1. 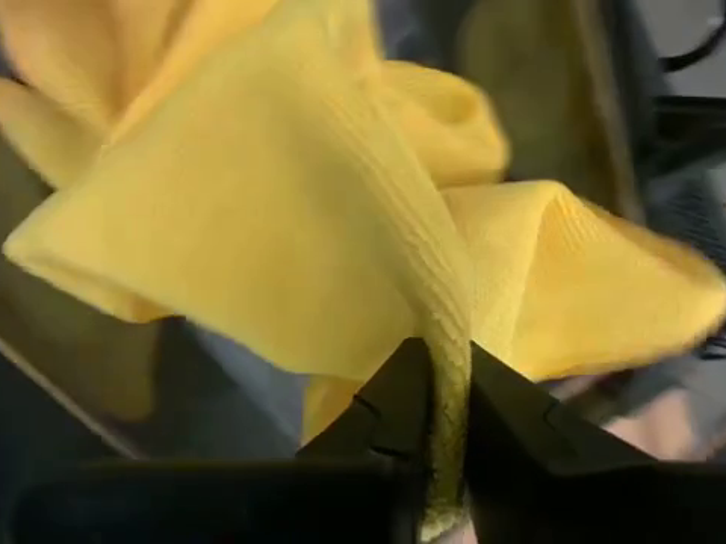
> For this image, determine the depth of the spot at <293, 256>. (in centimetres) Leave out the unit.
12
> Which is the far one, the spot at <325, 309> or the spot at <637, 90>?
spot at <637, 90>
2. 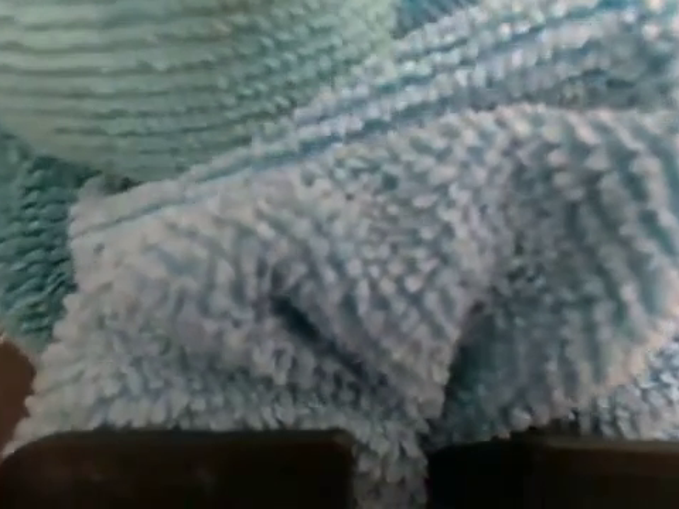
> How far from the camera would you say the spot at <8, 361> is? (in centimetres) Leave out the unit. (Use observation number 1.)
20
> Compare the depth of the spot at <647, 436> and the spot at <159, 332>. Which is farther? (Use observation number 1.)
spot at <647, 436>
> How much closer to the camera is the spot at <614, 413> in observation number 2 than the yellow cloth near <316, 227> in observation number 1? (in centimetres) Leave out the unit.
6
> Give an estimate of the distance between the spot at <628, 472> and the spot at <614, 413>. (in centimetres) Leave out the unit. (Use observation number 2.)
3
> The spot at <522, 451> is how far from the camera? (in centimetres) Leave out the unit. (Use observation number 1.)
6
